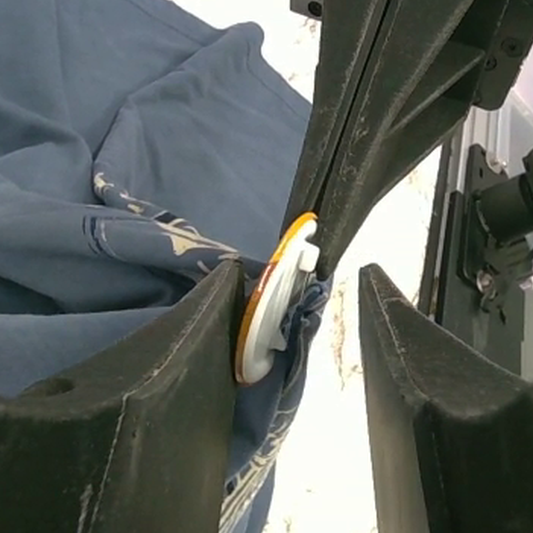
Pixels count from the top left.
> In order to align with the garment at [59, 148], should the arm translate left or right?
left
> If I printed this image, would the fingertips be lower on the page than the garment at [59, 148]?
yes
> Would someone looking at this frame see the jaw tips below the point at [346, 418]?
no
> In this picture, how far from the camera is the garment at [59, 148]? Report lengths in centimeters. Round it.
33cm
